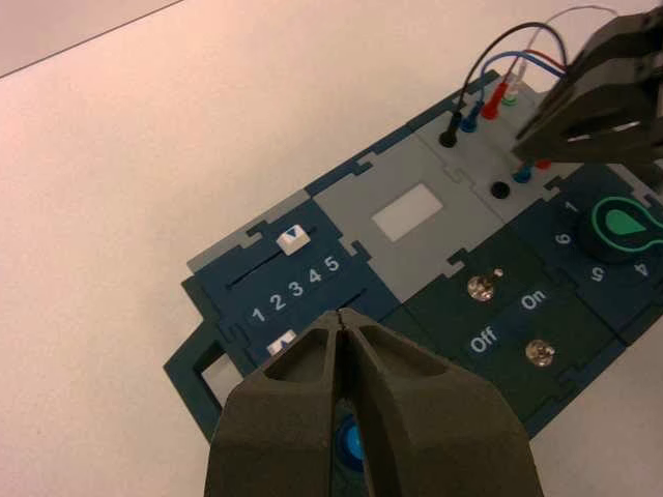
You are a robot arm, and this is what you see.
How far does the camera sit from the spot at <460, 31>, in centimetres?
50.2 cm.
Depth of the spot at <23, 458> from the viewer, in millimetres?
301 mm.
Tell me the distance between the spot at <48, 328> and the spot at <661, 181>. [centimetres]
48.2 cm.
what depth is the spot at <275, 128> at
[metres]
0.431 m.
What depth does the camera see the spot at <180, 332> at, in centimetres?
34.3 cm.
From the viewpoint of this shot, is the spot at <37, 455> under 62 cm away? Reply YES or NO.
YES.
